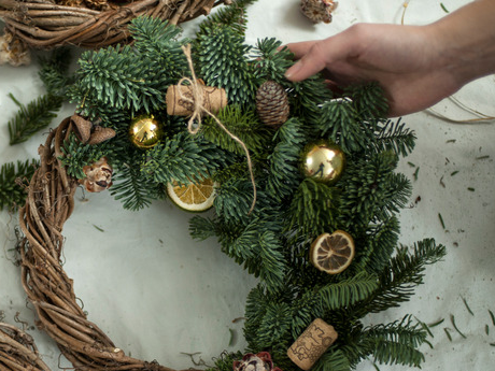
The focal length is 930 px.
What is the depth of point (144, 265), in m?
0.77
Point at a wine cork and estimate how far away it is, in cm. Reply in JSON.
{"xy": [186, 99], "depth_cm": 66.5}
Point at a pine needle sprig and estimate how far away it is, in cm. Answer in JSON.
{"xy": [2, 185], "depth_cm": 75.6}
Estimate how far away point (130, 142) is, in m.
0.71
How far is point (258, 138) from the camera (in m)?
0.68
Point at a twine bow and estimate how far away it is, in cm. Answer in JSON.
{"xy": [202, 109], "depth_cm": 66.1}
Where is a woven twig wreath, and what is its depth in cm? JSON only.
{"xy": [65, 301], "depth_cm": 71.3}
